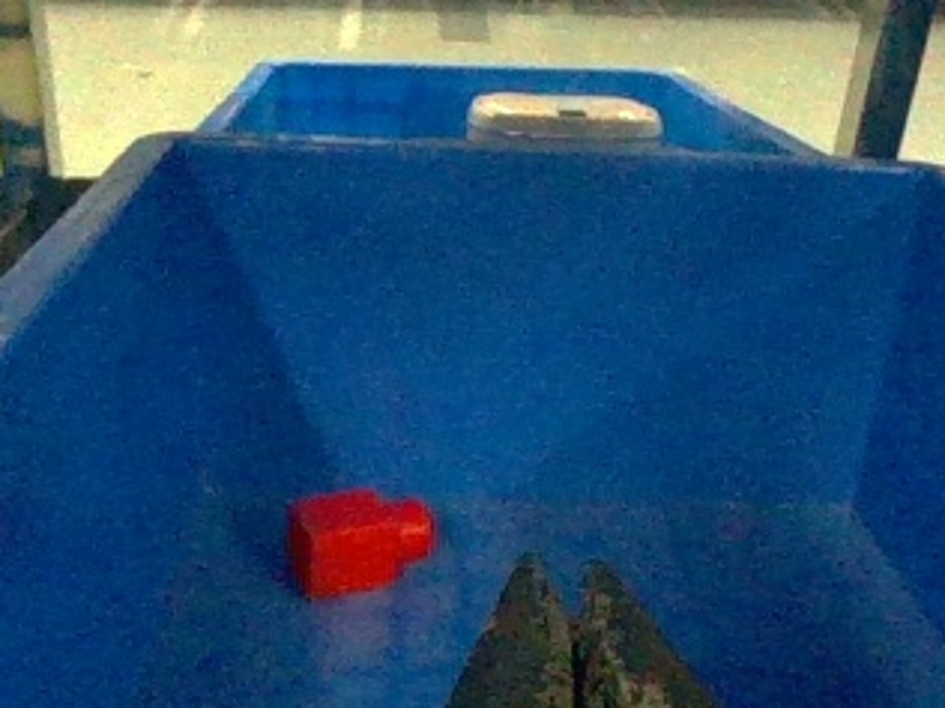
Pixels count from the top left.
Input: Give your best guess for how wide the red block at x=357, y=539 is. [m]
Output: 0.042m
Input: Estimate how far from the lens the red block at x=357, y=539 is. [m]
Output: 0.487m
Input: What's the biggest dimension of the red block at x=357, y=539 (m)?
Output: 0.063m
